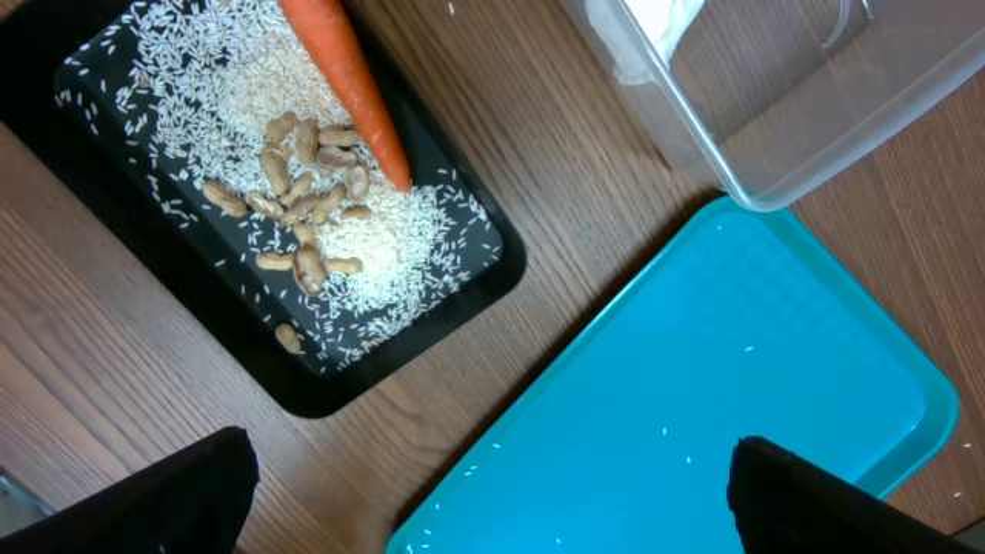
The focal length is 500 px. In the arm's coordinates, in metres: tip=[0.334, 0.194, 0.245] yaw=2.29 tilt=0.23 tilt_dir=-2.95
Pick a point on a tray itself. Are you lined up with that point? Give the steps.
Tray itself: at (744, 345)
Spot straight below the gripper: (450, 231)
Error right in the image ≈ 0.222 m
Error up in the image ≈ -0.089 m
Image right, in the arm's axes = (cos(yaw), sin(yaw)) = (cos(2.29), sin(2.29)) = (-0.659, 0.752)
Image up, in the arm's axes = (-sin(yaw), cos(yaw)) = (-0.752, -0.659)
Move = error right × image right + error up × image up = 0.222 × (-0.659, 0.752) + (-0.089) × (-0.752, -0.659) = (-0.079, 0.226) m
New position = tip + move = (0.334, 0.194) + (-0.079, 0.226) = (0.255, 0.420) m
Distance to move = √((-0.079)² + 0.226²) = 0.239 m
Lined up (within 0.02 m)? 0.239 ≥ 0.02, so no
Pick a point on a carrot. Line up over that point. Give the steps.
Carrot: at (340, 39)
Spot straight below the gripper: (450, 231)
Error right in the image ≈ -0.060 m
Error up in the image ≈ 0.114 m
Image right, in the arm's axes = (cos(yaw), sin(yaw)) = (cos(2.29), sin(2.29)) = (-0.659, 0.752)
Image up, in the arm's axes = (-sin(yaw), cos(yaw)) = (-0.752, -0.659)
Move = error right × image right + error up × image up = -0.060 × (-0.659, 0.752) + 0.114 × (-0.752, -0.659) = (-0.046, -0.120) m
New position = tip + move = (0.334, 0.194) + (-0.046, -0.120) = (0.288, 0.074) m
Distance to move = √((-0.046)² + (-0.120)²) = 0.129 m
Lined up already (within 0.02 m)? 0.129 ≥ 0.02, so no
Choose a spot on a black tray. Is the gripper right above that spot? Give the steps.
Black tray: at (46, 30)
Spot straight below the gripper: (450, 231)
Error right in the image ≈ -0.220 m
Error up in the image ≈ 0.117 m
Image right, in the arm's axes = (cos(yaw), sin(yaw)) = (cos(2.29), sin(2.29)) = (-0.659, 0.752)
Image up, in the arm's axes = (-sin(yaw), cos(yaw)) = (-0.752, -0.659)
Move = error right × image right + error up × image up = -0.220 × (-0.659, 0.752) + 0.117 × (-0.752, -0.659) = (0.057, -0.243) m
New position = tip + move = (0.334, 0.194) + (0.057, -0.243) = (0.391, -0.049) m
Distance to move = √(0.057² + (-0.243)²) = 0.250 m
Lined up (within 0.02 m)? 0.250 ≥ 0.02, so no
